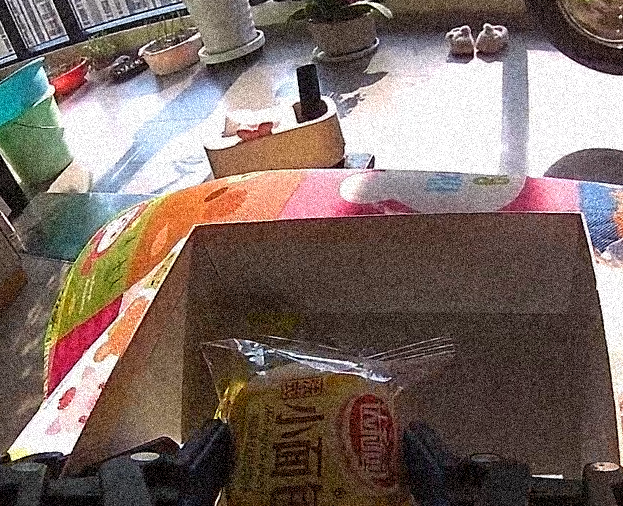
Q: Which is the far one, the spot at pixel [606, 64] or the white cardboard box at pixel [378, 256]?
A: Depth comparison of the spot at pixel [606, 64] and the white cardboard box at pixel [378, 256]: the farther is the spot at pixel [606, 64].
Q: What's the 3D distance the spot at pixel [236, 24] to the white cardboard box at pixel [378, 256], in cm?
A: The actual distance between the spot at pixel [236, 24] and the white cardboard box at pixel [378, 256] is close to 224cm.
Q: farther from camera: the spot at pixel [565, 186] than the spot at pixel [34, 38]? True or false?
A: False
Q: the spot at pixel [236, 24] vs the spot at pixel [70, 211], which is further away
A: Between the spot at pixel [236, 24] and the spot at pixel [70, 211], the object deeper in the scene is the spot at pixel [236, 24].
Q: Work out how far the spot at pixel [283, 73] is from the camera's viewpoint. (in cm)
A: The depth of the spot at pixel [283, 73] is 212cm.
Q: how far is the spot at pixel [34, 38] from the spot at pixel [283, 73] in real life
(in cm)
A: The Euclidean distance from the spot at pixel [283, 73] to the spot at pixel [34, 38] measures 244cm.
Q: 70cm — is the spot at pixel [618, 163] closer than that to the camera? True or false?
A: False
